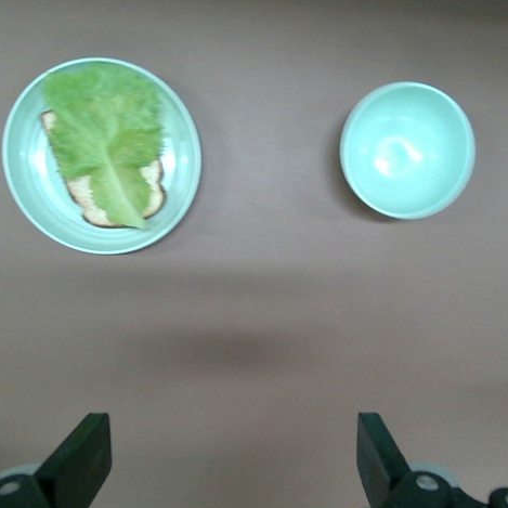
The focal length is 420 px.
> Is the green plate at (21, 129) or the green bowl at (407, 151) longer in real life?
the green plate
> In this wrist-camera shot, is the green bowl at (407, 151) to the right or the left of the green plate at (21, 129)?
right
